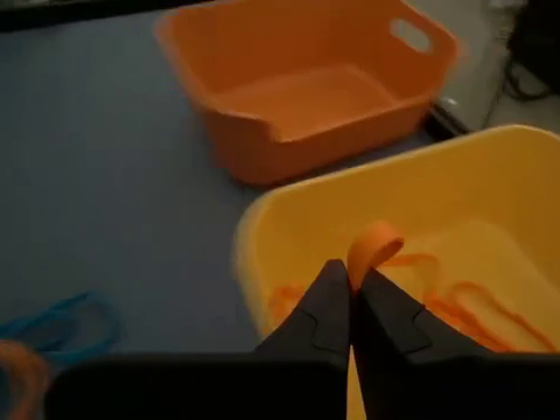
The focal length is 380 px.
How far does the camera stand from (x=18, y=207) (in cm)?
27.1

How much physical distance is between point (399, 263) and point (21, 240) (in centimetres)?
24.3

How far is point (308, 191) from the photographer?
0.183 metres

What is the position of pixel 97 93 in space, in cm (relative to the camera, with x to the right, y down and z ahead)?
(-16.2, -10.4, 35.1)

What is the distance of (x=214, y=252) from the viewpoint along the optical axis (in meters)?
0.250

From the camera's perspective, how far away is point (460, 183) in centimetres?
22.7

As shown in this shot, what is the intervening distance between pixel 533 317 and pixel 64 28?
50.1cm

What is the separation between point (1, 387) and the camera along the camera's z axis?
199mm

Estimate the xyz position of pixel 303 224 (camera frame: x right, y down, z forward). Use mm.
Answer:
(13, 8, 196)

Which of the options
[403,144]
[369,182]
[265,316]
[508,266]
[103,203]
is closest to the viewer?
[265,316]

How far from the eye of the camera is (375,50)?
35.6cm

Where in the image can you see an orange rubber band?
(375,247)

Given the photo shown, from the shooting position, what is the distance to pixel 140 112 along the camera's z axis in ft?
1.101

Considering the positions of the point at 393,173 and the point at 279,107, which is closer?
the point at 393,173

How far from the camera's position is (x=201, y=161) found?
11.86 inches

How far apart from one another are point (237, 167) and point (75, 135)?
145 mm

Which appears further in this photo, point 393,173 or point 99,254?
point 99,254

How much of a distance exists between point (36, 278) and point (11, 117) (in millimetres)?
165
